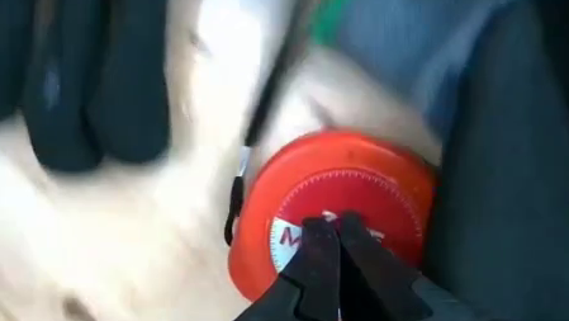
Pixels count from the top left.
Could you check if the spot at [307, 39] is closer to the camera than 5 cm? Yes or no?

No.

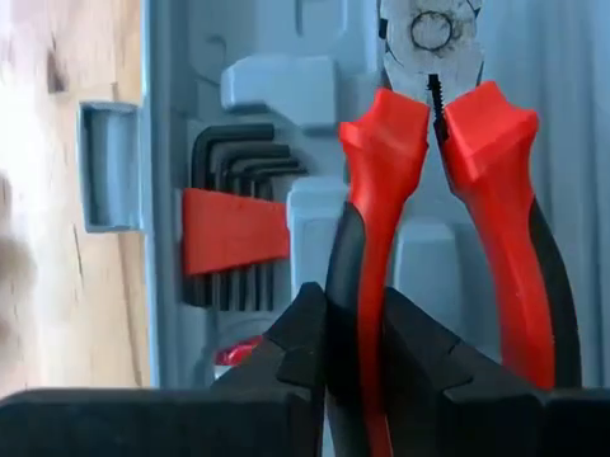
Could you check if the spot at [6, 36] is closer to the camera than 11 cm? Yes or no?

No.

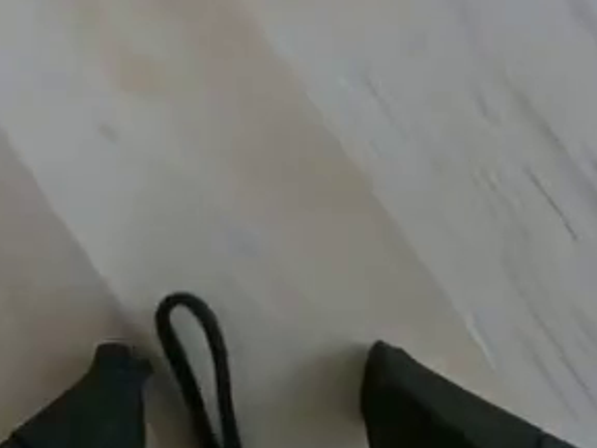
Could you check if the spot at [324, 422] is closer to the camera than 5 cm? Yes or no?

No.

